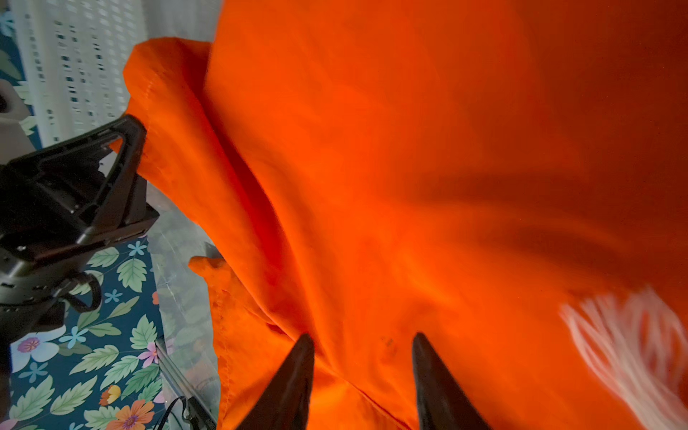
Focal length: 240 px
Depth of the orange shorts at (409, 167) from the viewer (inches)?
5 inches

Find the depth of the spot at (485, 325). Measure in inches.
5 inches

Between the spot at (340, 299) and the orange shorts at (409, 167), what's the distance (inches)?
4 inches

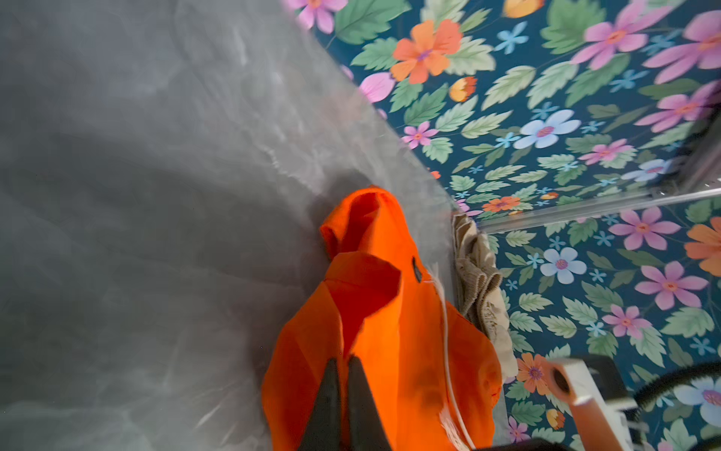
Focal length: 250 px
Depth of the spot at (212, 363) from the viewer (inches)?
5 inches

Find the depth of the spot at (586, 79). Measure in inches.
13 inches

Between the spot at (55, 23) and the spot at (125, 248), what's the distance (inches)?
4 inches

